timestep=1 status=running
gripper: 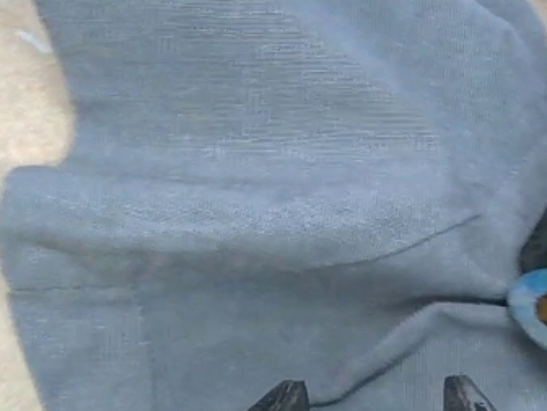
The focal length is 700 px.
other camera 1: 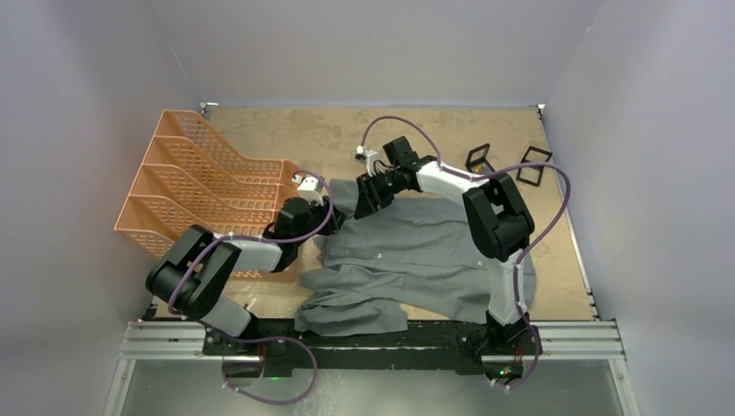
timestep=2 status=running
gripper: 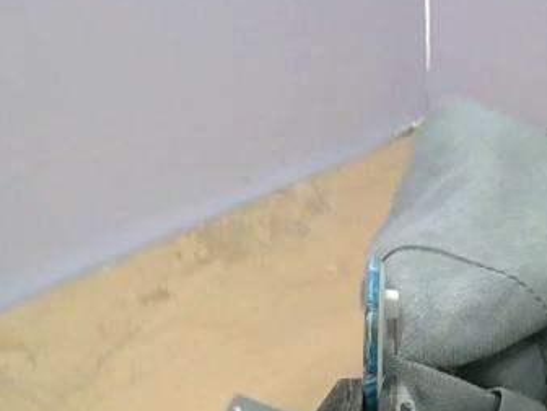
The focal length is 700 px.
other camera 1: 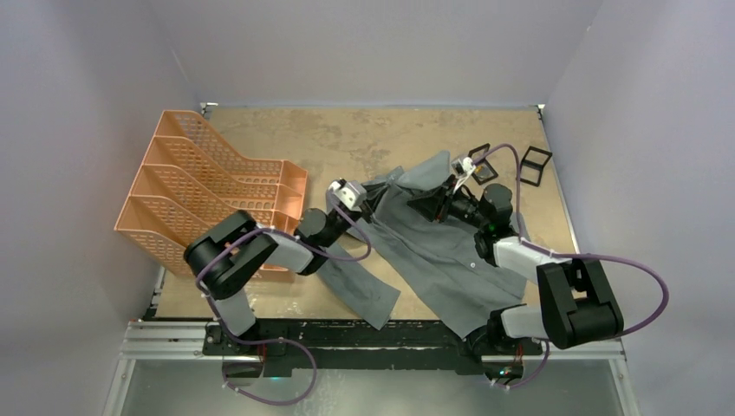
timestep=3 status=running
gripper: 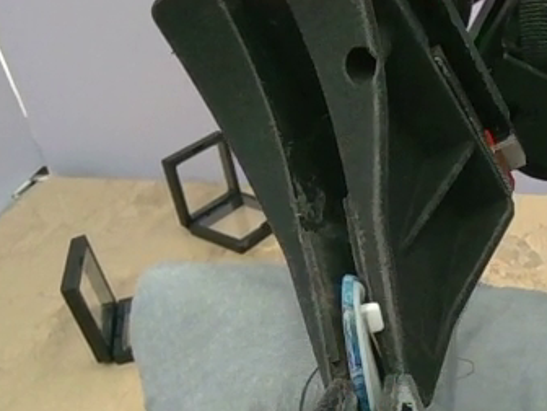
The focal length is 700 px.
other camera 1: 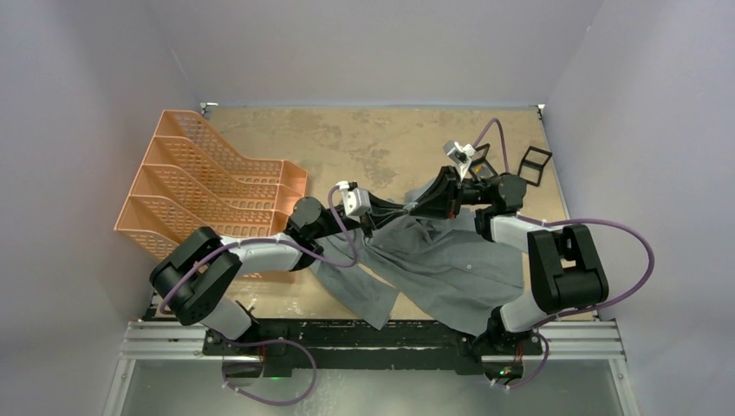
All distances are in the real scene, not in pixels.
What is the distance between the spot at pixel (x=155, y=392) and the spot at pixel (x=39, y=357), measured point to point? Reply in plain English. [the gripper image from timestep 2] A straight line from the spot at pixel (x=155, y=392) to the spot at pixel (x=39, y=357) would be 9.5 cm long.
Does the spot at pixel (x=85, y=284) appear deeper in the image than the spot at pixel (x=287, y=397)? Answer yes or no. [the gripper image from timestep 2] yes
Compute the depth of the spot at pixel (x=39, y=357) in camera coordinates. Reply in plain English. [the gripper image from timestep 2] As far as I can tell, the spot at pixel (x=39, y=357) is 49.7 cm from the camera.
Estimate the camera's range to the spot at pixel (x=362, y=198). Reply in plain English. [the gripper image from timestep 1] The distance between the lens and the spot at pixel (x=362, y=198) is 17.4 cm.
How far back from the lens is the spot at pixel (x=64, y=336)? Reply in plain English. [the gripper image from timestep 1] The camera sees the spot at pixel (x=64, y=336) at a depth of 16.7 cm.
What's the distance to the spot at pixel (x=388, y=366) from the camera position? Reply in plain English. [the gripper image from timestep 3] The distance from the camera to the spot at pixel (x=388, y=366) is 15.2 cm.
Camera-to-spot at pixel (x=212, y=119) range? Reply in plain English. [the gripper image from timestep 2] Measured from the camera, the spot at pixel (x=212, y=119) is 66.6 cm away.
